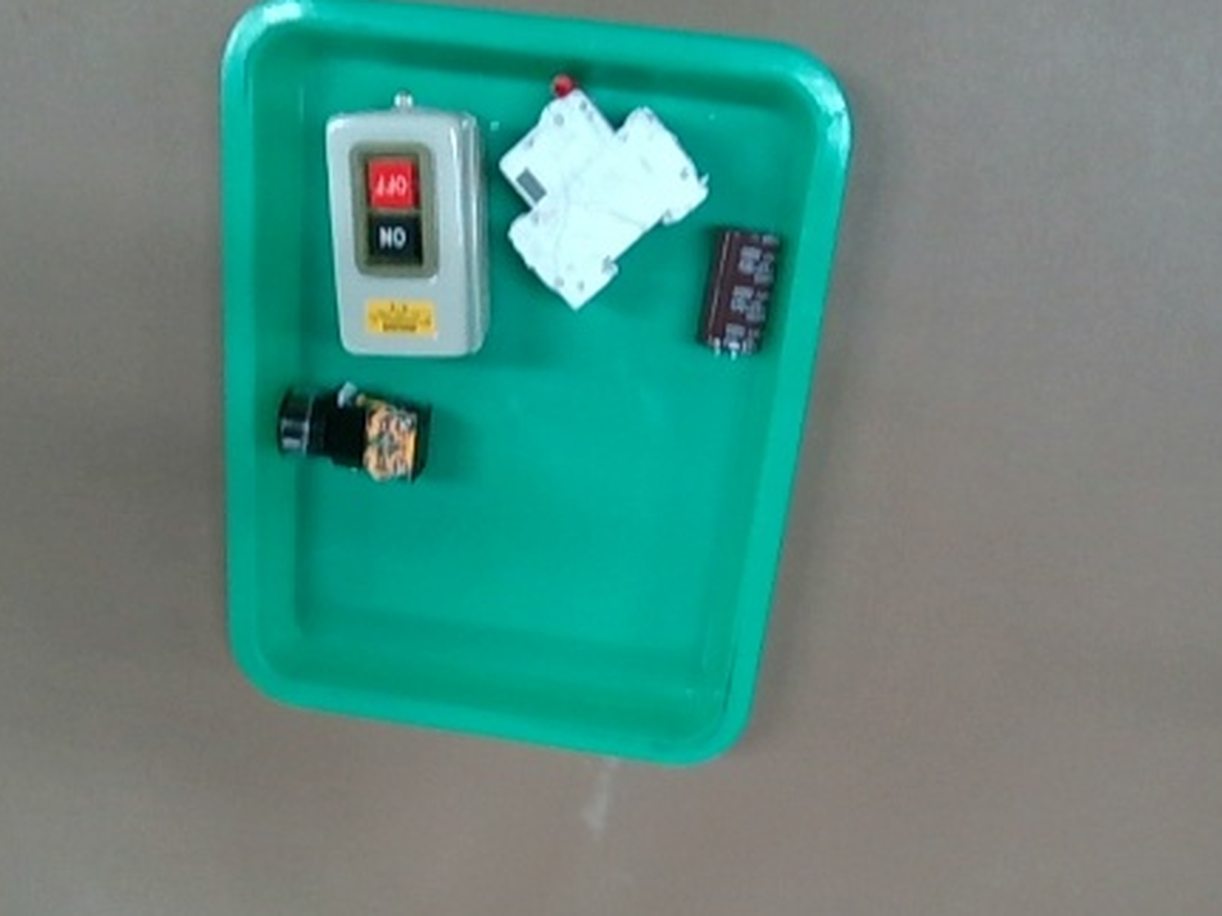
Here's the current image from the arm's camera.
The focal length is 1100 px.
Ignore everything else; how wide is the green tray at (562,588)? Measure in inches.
The real width of the green tray at (562,588) is roughly 10.3 inches.
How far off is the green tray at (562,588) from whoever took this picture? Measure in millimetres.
Along the camera's viewing axis, the green tray at (562,588) is 552 millimetres out.
